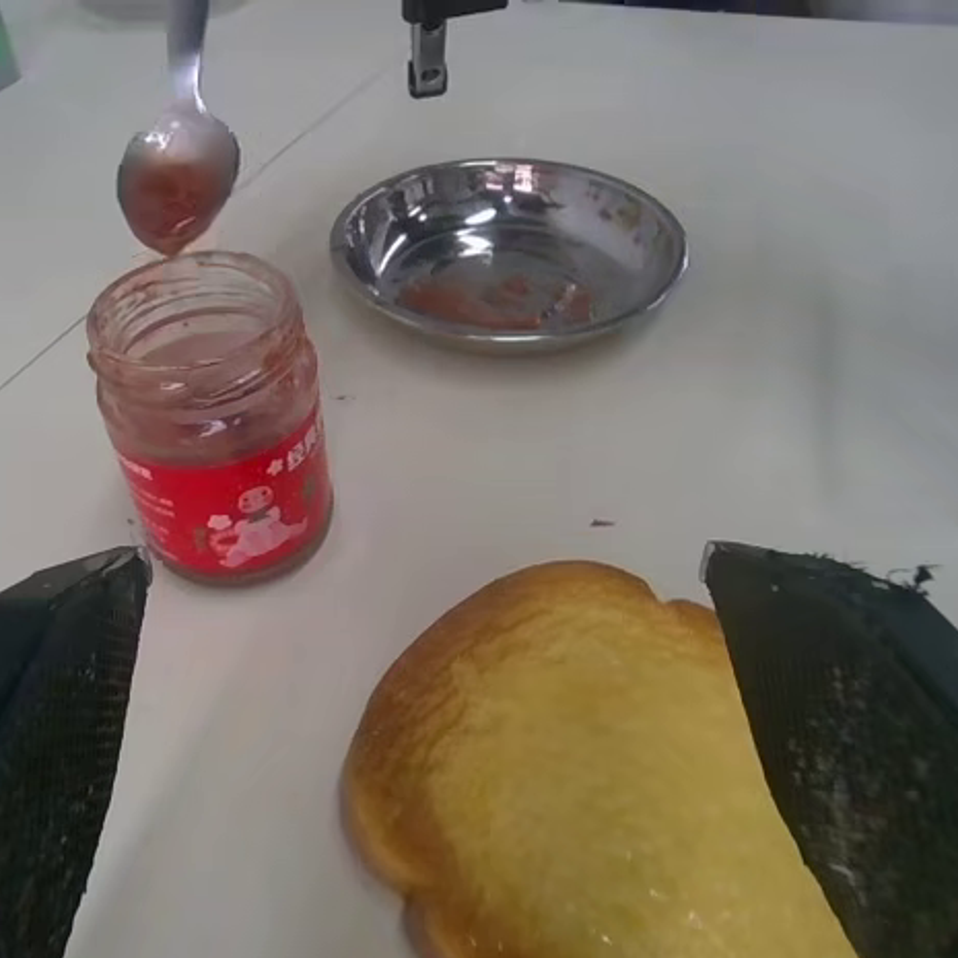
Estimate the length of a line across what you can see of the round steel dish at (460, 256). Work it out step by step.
Real span ~ 13.9 cm
Opposite edges: (332, 256), (687, 256)
Span in the image = 687 - 332 = 355 px
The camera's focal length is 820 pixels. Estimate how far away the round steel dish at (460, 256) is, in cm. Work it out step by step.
Distance = focal length * real span / span in the image = 820 * 13.9 / 355 = 32.1 cm
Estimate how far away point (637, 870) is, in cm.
15.9
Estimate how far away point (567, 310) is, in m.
0.32
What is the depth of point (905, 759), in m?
0.07
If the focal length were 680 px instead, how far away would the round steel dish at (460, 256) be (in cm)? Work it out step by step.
Distance = focal length * real span / span in the image = 680 * 13.9 / 355 = 26.6 cm
